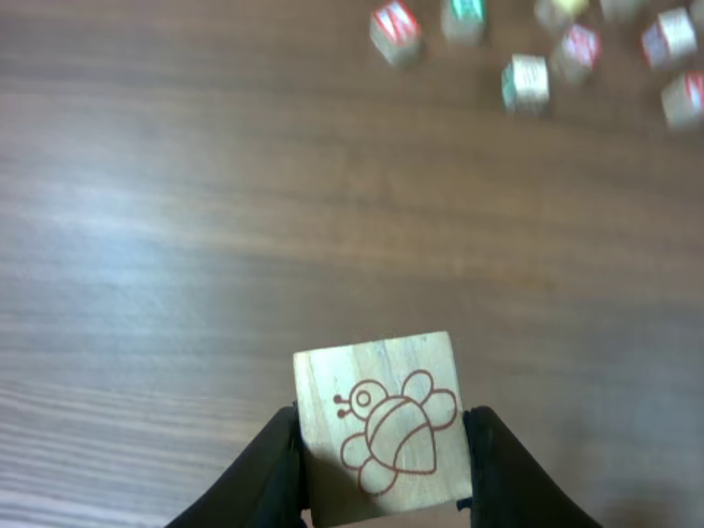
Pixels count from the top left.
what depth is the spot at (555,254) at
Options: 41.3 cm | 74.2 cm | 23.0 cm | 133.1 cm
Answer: 41.3 cm
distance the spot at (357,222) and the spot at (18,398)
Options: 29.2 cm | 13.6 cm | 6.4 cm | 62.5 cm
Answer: 29.2 cm
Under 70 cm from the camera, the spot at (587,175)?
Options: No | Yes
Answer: Yes
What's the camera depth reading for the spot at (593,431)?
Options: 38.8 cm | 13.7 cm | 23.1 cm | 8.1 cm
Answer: 38.8 cm
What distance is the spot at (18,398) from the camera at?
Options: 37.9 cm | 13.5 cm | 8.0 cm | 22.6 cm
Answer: 37.9 cm
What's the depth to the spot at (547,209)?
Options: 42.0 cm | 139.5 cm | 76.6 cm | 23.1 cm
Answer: 42.0 cm
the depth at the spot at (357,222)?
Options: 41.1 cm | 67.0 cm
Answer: 41.1 cm
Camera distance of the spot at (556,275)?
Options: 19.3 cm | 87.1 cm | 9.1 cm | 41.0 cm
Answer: 41.0 cm
